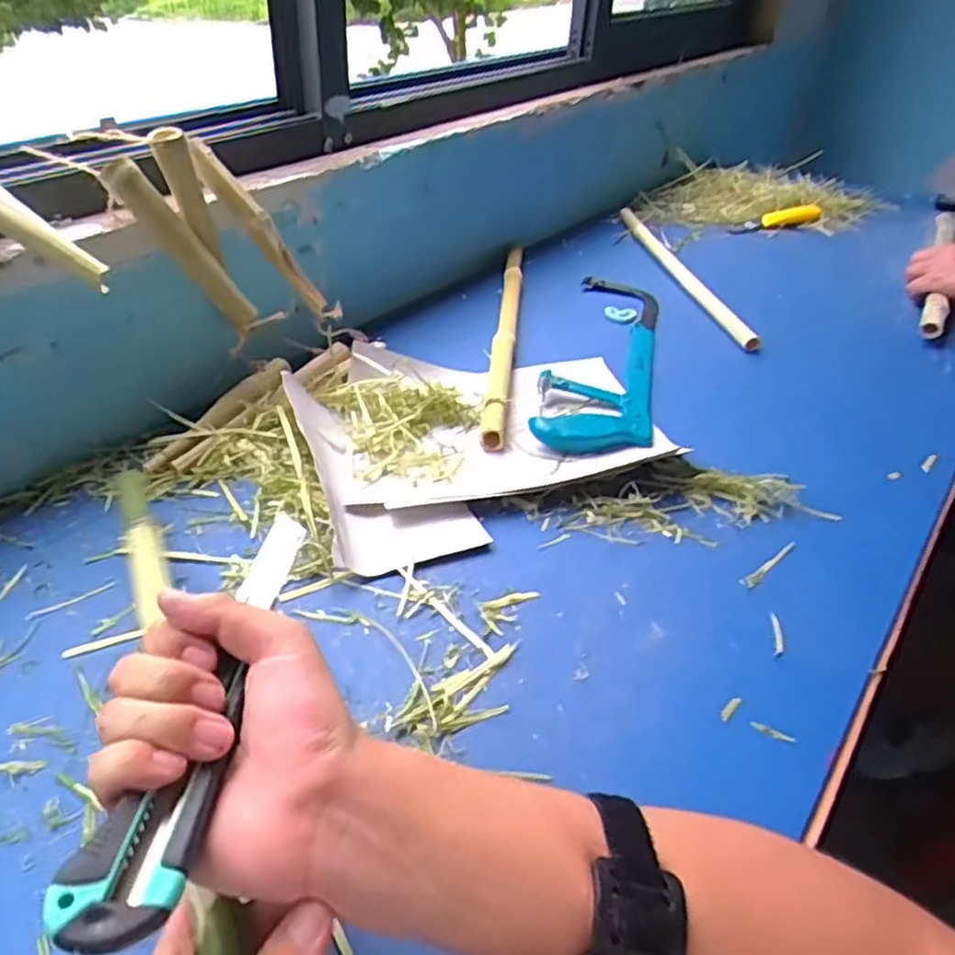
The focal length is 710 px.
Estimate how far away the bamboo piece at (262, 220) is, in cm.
66.0
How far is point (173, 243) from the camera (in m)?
0.60
